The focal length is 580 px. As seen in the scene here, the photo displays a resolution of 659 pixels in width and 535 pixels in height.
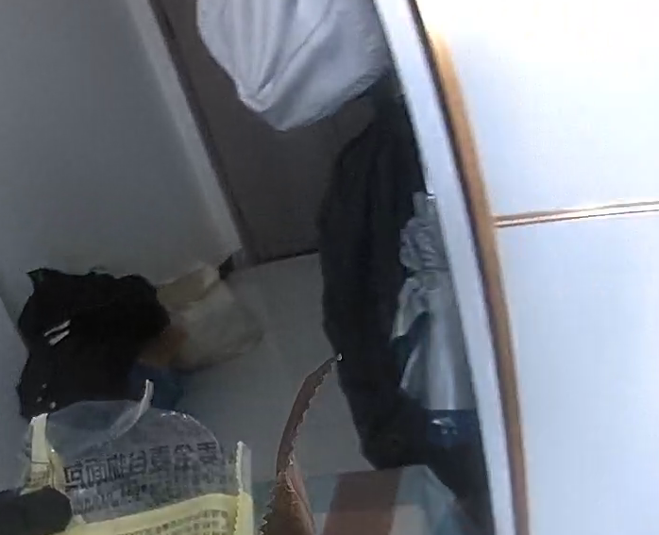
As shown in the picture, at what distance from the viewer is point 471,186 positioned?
1.034ft

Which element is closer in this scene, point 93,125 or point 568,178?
point 568,178

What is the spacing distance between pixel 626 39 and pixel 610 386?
0.212 m

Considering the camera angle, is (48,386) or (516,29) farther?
(48,386)

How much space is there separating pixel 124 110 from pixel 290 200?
0.878 meters

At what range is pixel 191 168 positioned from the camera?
2676 mm

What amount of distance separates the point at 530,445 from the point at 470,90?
234 mm

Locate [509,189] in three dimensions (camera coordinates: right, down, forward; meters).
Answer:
(0.098, -0.046, 0.311)

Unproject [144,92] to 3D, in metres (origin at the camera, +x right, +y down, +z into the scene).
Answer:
(-0.780, -0.803, 2.406)

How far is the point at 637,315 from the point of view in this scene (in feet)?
1.041

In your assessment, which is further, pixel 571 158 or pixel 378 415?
pixel 378 415

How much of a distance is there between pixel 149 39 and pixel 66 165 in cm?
96.1

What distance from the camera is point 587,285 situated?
0.319 m

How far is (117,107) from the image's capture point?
2187 mm

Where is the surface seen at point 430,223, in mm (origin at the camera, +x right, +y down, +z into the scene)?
(87, -40, 499)

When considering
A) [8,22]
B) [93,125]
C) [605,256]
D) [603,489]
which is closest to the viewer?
[605,256]

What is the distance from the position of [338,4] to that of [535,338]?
29.3 cm

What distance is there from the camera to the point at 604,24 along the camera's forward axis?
0.263 m

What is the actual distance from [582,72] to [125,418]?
11.01 inches

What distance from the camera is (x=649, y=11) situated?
253mm

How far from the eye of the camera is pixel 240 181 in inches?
108.09

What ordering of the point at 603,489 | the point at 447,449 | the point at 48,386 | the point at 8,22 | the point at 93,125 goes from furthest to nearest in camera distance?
the point at 93,125 > the point at 8,22 > the point at 48,386 > the point at 447,449 > the point at 603,489

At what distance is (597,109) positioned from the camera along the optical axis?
11.10 inches
